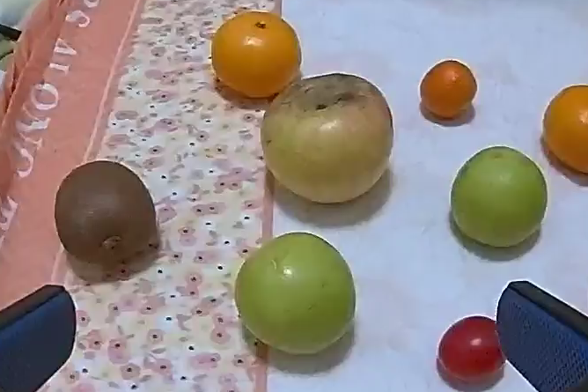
In a nearest-first ordering of the green apple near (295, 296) and the tangerine near (256, 54) by distance from the camera, would placing the tangerine near (256, 54) first be wrong or correct?

wrong

A person stands opposite the camera, facing it. Is 'reach right from the red tomato near (471, 356)' the right advice for getting the green apple?

yes

If the green apple is towed to the right on screen, is it being pulled toward the kiwi?

no

To pan the camera from the kiwi toward the red tomato near (471, 356), which way should it turn, left or right?

right

